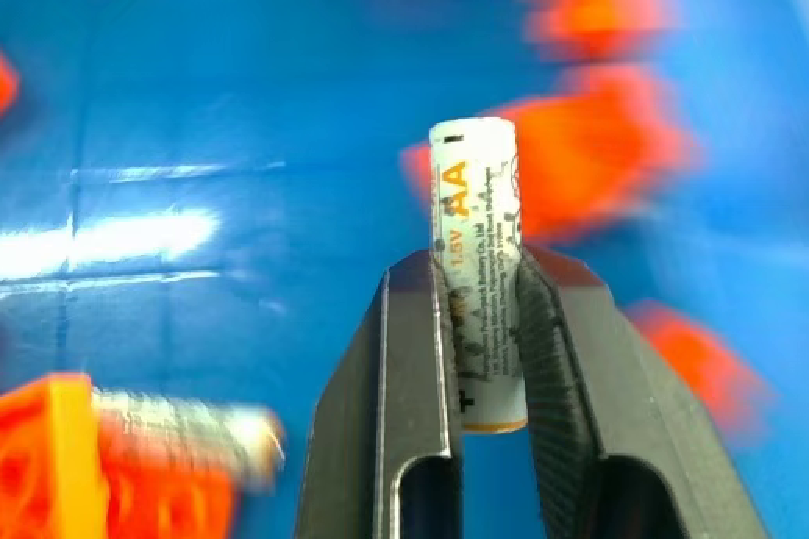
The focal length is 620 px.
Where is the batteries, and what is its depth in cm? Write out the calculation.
Pixel: (472, 175)
Edges: (473, 117), (482, 431)
Span in pixels = √((482 - 473)² + (431 - 117)²) = 314 px
Actual span ≈ 4.7 cm
Depth = focal length · actual span / span in pixels = 620 · 4.7 / 314 = 9.3 cm
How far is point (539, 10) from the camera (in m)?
0.17
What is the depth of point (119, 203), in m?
0.16
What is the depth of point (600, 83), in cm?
16.1
